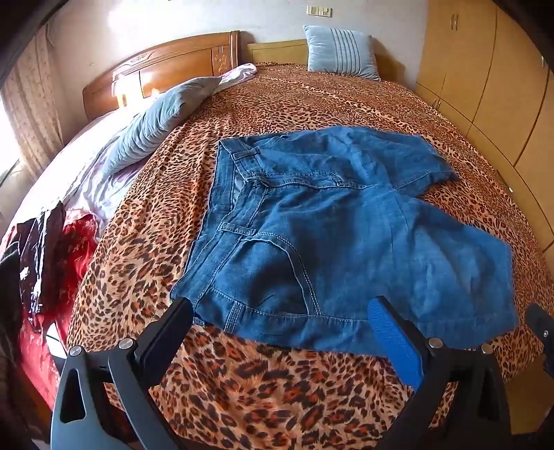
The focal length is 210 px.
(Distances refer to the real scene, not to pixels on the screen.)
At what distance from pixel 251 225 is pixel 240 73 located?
1.284 m

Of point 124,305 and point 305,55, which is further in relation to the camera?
point 305,55

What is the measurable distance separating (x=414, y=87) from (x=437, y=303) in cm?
201.1

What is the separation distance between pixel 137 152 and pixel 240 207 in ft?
2.131

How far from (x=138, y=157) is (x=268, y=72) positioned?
1069 mm

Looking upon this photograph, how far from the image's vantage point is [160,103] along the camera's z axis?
0.618 m

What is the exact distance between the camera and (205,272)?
0.854ft

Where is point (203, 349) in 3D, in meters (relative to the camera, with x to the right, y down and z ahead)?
(-0.094, 0.139, 0.224)

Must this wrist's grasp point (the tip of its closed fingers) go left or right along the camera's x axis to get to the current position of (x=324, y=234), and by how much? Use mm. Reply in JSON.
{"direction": "right", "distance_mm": 64}

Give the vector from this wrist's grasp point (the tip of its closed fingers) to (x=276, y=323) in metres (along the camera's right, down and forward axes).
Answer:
(-0.003, 0.063, 0.096)

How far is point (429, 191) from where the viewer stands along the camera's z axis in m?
0.391

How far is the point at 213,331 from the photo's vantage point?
0.781ft

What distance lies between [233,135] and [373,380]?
61.3 centimetres

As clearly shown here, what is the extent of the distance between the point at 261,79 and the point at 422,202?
1.118m

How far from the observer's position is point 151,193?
1.280 ft

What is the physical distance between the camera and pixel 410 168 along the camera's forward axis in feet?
1.323

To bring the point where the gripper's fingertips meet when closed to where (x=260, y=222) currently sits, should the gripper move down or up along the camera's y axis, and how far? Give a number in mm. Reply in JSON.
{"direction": "up", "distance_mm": 57}

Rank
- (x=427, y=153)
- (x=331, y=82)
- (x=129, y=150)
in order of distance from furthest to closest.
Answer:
(x=331, y=82) → (x=129, y=150) → (x=427, y=153)

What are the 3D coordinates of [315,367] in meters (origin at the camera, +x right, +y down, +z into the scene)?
(0.042, 0.153, 0.213)

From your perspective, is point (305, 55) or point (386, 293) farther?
point (305, 55)

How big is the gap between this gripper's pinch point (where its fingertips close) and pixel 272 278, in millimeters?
119

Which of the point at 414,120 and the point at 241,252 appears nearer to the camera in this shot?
the point at 241,252

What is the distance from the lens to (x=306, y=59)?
1247mm

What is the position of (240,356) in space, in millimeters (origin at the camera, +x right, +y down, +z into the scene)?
(-47, 141, 222)

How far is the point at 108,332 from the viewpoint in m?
0.221

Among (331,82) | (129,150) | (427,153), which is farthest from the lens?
(331,82)

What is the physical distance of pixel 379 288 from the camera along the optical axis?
25.0 cm
